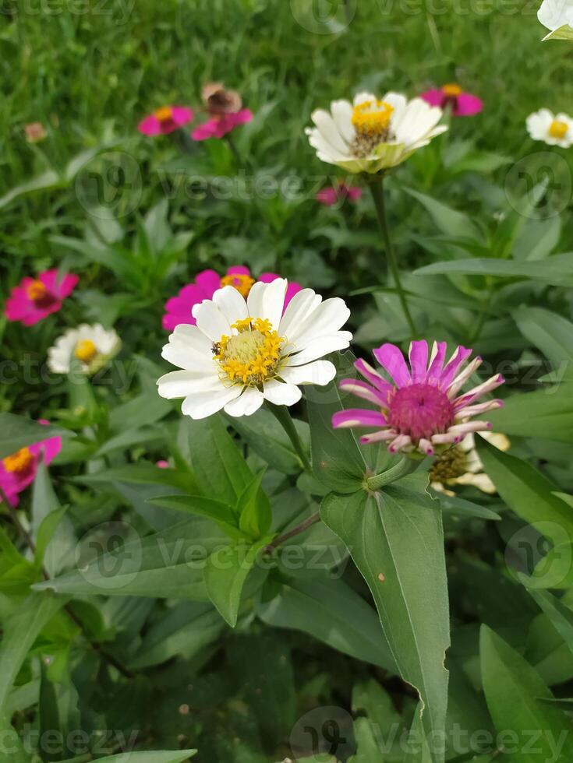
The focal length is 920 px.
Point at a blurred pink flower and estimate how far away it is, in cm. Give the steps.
Position in the image: (210, 286)
Opposite edges: (166, 307), (298, 283)
Span in the image = sqrt((298 - 166)^2 + (307 - 283)^2) = 134 px
Real span ≈ 5.0 cm
Depth = focal length * real span / span in the image = 920 * 5.0 / 134 = 34.3 cm
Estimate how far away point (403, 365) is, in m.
0.250
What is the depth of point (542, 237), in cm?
38.6
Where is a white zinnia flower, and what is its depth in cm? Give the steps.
Position in the image: (252, 349)
Opposite edges: (157, 384), (349, 314)
Span in the image = sqrt((349 - 157)^2 + (384 - 314)^2) = 204 px
Real span ≈ 5.9 cm
Depth = focal length * real span / span in the image = 920 * 5.9 / 204 = 26.6 cm
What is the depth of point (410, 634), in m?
0.236
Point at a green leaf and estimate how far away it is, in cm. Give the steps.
Position in the image: (402, 579)
Opposite edges: (379, 493), (437, 759)
Span in the image = sqrt((437 - 379)^2 + (759 - 493)^2) = 272 px
Real span ≈ 7.2 cm
Depth = focal length * real span / span in the image = 920 * 7.2 / 272 = 24.4 cm
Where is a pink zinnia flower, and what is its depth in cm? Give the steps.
Position in the image: (418, 398)
Opposite edges: (334, 415), (502, 382)
Span in the image = sqrt((502 - 334)^2 + (415 - 382)^2) = 171 px
Real span ≈ 4.4 cm
Depth = focal length * real span / span in the image = 920 * 4.4 / 171 = 23.7 cm
